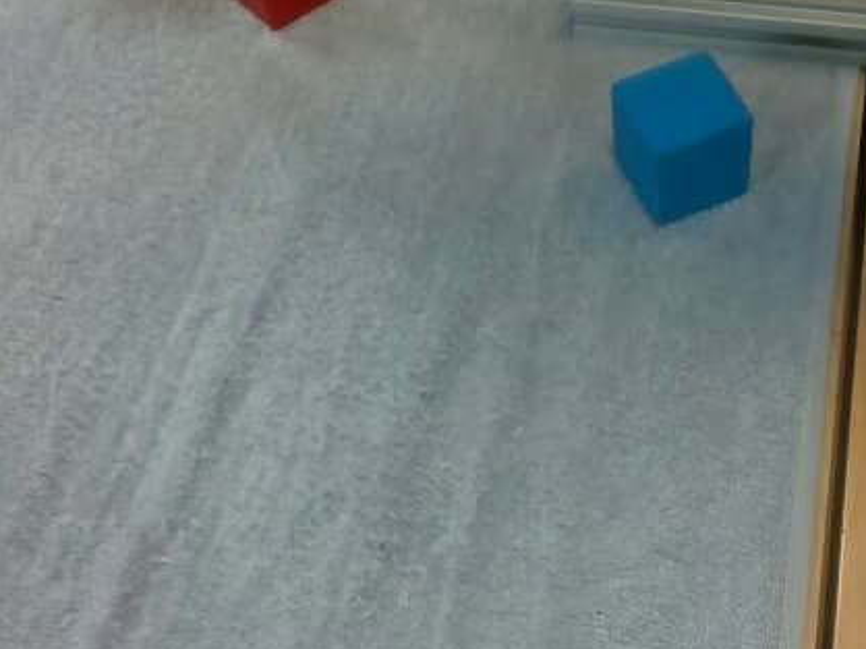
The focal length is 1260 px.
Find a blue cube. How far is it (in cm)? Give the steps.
Location: (680, 133)
Opposite edges: (657, 67), (709, 207)
Size in the image = √((709 − 657)² + (207 − 67)²) = 149 px
True size ≈ 5.6 cm
Distance = focal length × true size ÷ size in the image = 1260 × 5.6 ÷ 149 = 47.4 cm
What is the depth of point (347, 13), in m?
0.559
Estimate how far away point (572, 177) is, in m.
0.508
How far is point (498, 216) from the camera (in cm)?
49.8
